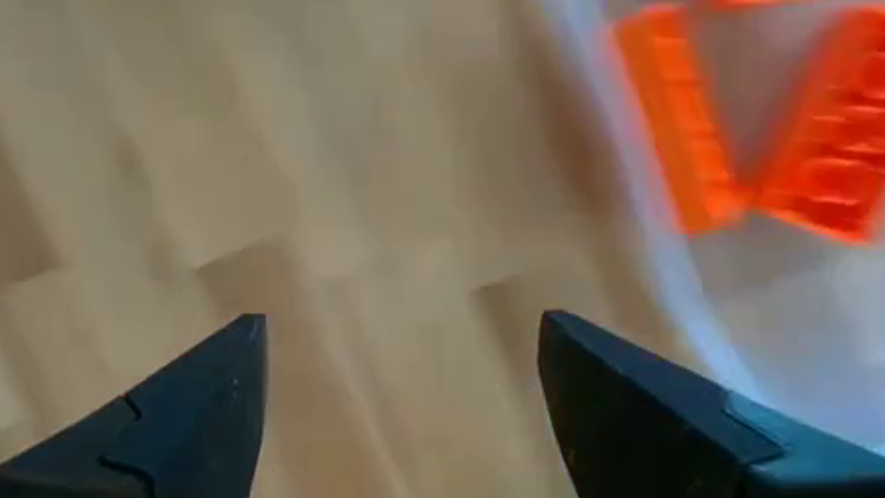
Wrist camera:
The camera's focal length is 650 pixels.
Query: Compared with the jaws, is the small orange block at x=882, y=80 on the left or the right?
Result: right
